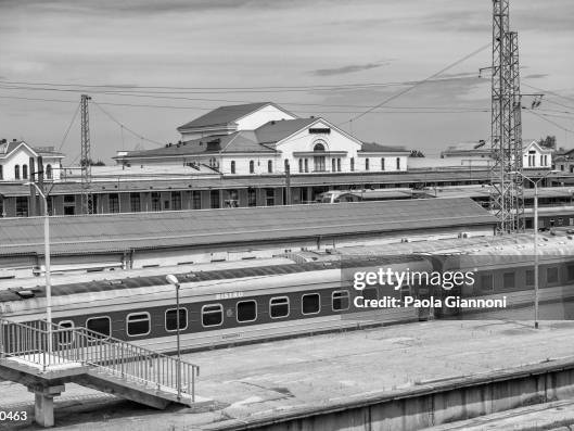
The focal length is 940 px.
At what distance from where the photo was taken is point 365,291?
36.5 metres

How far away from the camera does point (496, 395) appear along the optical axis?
27.2 m

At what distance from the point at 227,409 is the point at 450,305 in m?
17.5

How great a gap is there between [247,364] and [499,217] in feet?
96.5

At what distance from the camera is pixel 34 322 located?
28.0 m

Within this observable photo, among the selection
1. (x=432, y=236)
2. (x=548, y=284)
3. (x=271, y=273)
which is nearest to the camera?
(x=271, y=273)

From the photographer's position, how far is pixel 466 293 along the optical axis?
129 ft

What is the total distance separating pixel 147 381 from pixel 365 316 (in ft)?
47.8

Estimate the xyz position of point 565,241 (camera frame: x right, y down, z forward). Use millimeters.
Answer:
(13908, 1299, 46746)

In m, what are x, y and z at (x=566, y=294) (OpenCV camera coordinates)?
(12.51, 3.54, 41.89)

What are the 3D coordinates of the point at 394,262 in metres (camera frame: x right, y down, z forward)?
(4.38, 1.90, 38.18)

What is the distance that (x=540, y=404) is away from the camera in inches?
1115

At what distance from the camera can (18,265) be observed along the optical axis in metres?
42.6

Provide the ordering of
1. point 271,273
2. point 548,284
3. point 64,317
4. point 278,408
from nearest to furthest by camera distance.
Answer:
point 278,408 < point 64,317 < point 271,273 < point 548,284

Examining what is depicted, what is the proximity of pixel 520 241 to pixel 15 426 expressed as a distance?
30.5 metres

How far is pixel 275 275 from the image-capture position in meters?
33.6

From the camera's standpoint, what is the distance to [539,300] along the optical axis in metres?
40.6

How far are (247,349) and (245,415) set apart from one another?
8717 mm

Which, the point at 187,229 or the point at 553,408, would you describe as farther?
the point at 187,229

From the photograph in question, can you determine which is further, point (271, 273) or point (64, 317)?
point (271, 273)

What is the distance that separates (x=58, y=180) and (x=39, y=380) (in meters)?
52.1

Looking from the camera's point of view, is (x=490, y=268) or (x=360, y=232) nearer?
(x=490, y=268)

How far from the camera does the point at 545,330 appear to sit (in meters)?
36.3
